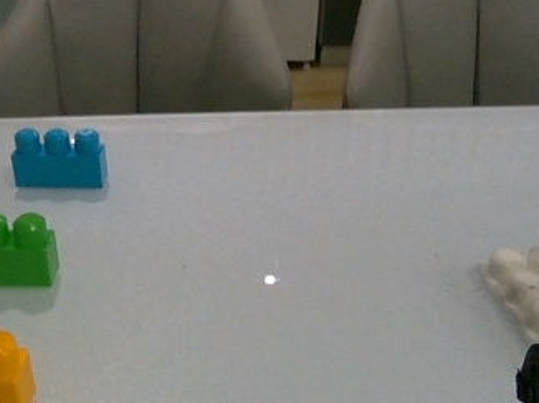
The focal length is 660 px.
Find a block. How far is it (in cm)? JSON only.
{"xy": [55, 162], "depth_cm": 70.5}
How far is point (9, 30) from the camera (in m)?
1.015
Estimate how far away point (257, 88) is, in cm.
98.3
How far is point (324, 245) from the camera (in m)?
0.607
